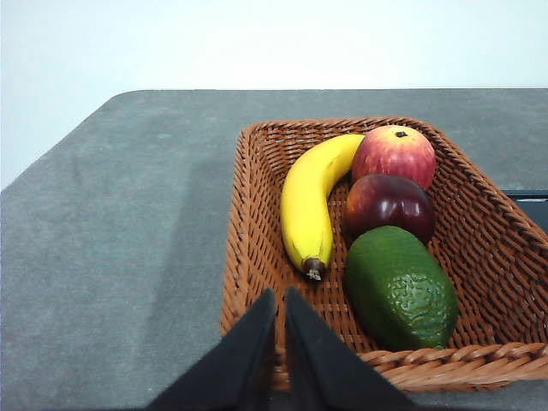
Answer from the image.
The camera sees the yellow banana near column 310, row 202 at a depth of 29cm.
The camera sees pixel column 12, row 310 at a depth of 27cm.
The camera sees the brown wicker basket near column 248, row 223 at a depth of 26cm.
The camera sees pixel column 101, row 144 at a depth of 49cm.
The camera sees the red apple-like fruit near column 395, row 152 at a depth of 31cm.
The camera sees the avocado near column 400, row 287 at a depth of 21cm.
